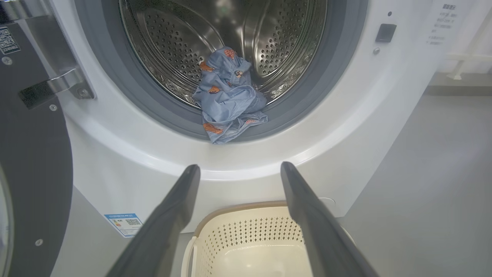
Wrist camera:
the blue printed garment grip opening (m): 0.098
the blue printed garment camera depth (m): 0.299
